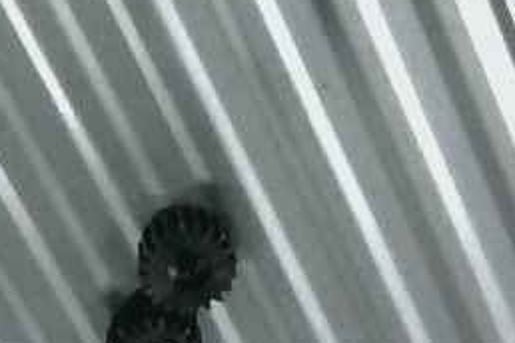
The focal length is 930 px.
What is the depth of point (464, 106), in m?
0.206
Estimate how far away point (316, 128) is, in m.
0.205
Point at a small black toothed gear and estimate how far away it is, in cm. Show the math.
Location: (184, 246)
Endpoints: (186, 204), (186, 312)
Size in pixels = 312 − 204 = 108 px
Real size ≈ 2.3 cm
Depth = focal length × real size / size in pixels = 930 × 2.3 / 108 = 19.8 cm
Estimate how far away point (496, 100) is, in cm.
20.6
